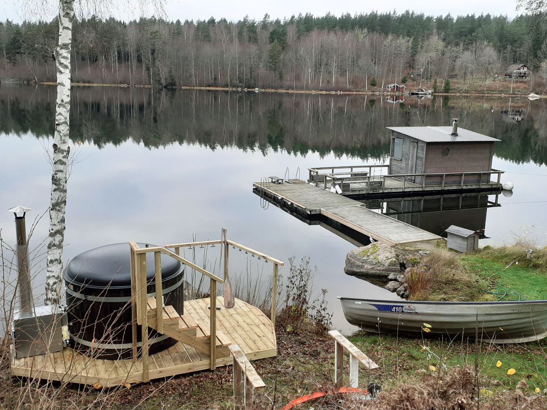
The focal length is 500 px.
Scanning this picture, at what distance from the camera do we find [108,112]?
5543cm

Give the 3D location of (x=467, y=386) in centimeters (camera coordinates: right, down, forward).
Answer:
(170, 159, 437)

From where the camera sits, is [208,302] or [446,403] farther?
[208,302]

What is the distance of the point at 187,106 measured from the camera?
65.8 m

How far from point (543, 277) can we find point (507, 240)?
7.31 m

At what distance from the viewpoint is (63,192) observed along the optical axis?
801 centimetres

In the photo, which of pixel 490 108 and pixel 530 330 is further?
pixel 490 108

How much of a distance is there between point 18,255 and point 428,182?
22.4 metres

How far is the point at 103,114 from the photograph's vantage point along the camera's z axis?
176 ft

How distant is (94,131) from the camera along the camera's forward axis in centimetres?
4416

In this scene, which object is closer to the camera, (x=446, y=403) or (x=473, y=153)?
(x=446, y=403)

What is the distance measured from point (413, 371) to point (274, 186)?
1830 centimetres

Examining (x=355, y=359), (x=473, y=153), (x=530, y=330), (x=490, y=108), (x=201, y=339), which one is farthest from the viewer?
(x=490, y=108)

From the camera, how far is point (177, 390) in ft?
22.1

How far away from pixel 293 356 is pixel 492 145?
22388 millimetres

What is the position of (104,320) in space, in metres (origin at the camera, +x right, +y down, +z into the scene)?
(-2.30, 1.57, 6.85)

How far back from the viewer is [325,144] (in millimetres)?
42340

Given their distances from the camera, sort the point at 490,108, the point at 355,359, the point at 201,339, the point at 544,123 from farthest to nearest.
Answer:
the point at 490,108 > the point at 544,123 > the point at 201,339 > the point at 355,359

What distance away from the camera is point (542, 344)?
8704 mm

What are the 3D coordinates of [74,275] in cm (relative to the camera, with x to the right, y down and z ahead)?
(-278, 99, 704)

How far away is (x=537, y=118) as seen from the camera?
62074 mm

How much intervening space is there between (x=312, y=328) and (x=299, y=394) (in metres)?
2.97

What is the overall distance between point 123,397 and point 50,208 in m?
3.08
